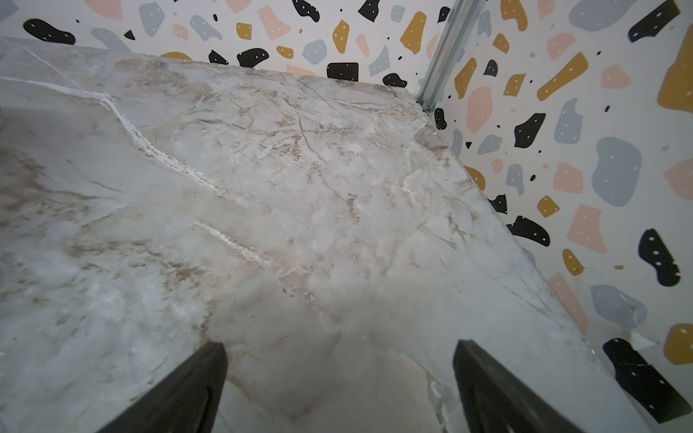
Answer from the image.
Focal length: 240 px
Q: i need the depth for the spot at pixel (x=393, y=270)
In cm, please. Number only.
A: 20.0
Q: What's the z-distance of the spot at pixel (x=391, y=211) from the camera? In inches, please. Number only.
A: 9.5
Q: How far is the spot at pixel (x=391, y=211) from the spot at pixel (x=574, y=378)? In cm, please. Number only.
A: 17.8
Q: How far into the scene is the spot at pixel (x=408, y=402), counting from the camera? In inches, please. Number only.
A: 5.7
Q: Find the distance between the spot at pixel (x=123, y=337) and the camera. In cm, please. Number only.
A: 13.7
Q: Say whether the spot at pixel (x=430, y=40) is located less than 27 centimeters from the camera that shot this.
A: no
